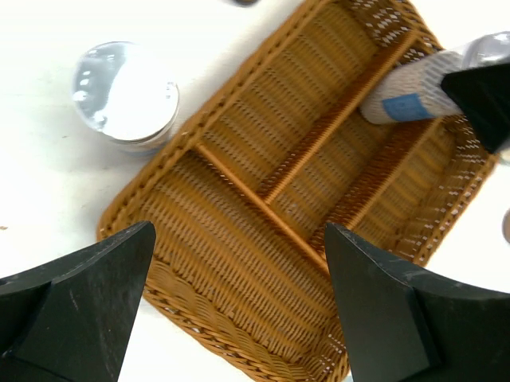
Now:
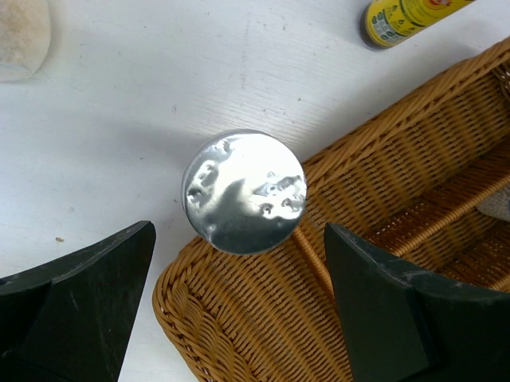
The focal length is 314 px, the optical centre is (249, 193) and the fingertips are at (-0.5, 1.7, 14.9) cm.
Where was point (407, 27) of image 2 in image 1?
out of view
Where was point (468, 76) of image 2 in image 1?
[314, 4]
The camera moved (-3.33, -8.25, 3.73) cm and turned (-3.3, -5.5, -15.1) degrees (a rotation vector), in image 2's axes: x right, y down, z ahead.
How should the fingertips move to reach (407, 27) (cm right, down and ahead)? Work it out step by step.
Match in image 1: out of view, so can't triangulate
Depth by eye ≈ 24.0 cm
Right of the camera ≈ 12.3 cm
Down from the camera ≈ -12.9 cm
From the fingertips = (right, down, depth) − fingertips = (12.3, -12.9, 24.0) − (-0.5, 1.7, 14.9) = (12.8, -14.6, 9.1) cm
Is that point where the fingertips would close? no
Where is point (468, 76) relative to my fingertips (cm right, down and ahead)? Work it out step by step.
Match in image 1: (314, 4)
Lens distortion: small
Without the rotation = (314, 4) rotated by (3.3, 5.5, 15.1) degrees = (402, 1)
Parallax in y = 1 − 76 = -75 px
Pixels from centre = 1 − 193 = -192 px
Depth = (focal length × move down − pixels from centre × move ahead) / parallax = (314 × (-8.25) − (-192) × 3.73) / (-75) = (-2590.5 − (-716.16)) / (-75) = -1874.34 / (-75) = 25.0 cm
Right of the camera ≈ 17.7 cm
Down from the camera ≈ -9.4 cm
From the fingertips = (right, down, depth) − fingertips = (17.7, -9.4, 25.0) − (-0.5, 1.7, 14.9) = (18.2, -11.1, 10.1) cm
Is that point where the fingertips would close? no
